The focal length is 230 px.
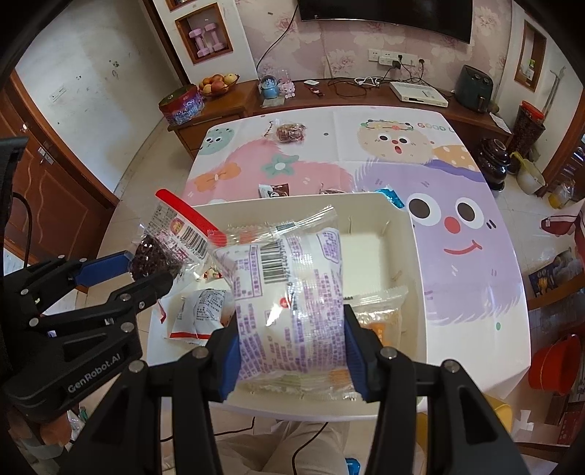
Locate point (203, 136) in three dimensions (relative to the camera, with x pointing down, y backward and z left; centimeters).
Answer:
(-66.7, -109.5, 52.0)

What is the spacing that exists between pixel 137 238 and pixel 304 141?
0.395m

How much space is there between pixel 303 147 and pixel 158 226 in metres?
0.359

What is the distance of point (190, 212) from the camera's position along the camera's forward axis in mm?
163

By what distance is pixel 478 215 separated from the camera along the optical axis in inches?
11.86

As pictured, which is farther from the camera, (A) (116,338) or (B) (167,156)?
(B) (167,156)

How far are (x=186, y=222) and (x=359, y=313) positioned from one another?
18.0cm

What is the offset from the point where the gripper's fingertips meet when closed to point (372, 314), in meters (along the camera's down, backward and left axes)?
(0.026, -0.079, -0.078)

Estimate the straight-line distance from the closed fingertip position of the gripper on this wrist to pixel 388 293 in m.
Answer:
0.131

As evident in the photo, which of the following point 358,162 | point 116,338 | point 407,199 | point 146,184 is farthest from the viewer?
point 146,184

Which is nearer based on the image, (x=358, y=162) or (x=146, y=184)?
(x=358, y=162)

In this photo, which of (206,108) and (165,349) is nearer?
(165,349)

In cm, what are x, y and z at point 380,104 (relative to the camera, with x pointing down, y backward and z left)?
(-80.2, -95.5, -47.1)

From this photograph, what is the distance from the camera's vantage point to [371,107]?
0.470m

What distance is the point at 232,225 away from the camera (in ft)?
1.072

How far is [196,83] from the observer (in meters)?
1.080

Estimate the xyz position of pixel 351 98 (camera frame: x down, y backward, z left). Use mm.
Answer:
(-861, -1006, -325)

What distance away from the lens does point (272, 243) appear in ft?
0.352

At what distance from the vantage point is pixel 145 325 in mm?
1024

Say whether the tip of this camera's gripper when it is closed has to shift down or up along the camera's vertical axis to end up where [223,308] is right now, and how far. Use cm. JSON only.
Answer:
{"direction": "down", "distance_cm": 3.5}

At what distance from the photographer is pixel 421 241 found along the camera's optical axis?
30.4cm

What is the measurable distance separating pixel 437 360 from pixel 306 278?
0.266m

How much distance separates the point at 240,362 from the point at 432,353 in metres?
0.271

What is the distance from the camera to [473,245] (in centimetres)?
28.2

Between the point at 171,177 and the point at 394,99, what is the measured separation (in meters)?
1.669

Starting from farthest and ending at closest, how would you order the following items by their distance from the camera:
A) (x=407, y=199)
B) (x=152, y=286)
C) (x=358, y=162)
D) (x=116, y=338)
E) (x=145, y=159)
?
(x=145, y=159) > (x=358, y=162) > (x=407, y=199) > (x=152, y=286) > (x=116, y=338)

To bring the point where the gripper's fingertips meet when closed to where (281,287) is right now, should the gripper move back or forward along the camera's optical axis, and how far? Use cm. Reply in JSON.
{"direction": "back", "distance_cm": 3.4}
